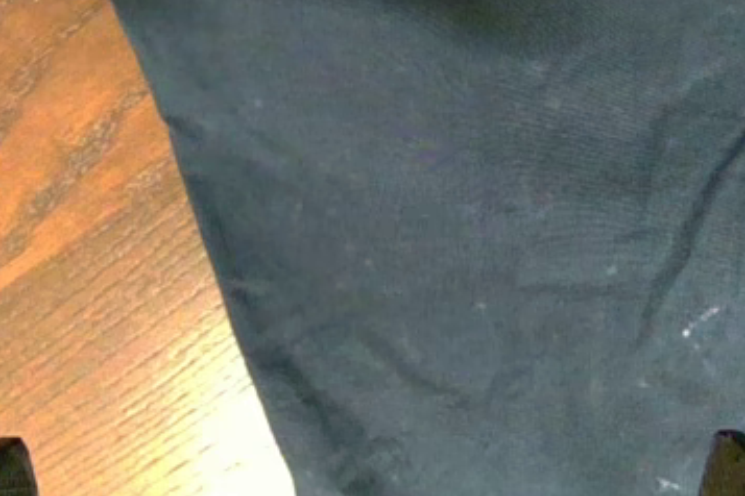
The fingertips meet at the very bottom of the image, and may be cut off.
**How much does the wrist need to advance for the fingertips to be even with the navy garment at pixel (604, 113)?**
about 3.8 inches

**Where does the navy garment sit laterally compared with the fingertips?**
right by 2.3 inches

**What's the vertical misalignment between the gripper heading and the navy garment, seen in the wrist cam?**
up by 1.2 inches

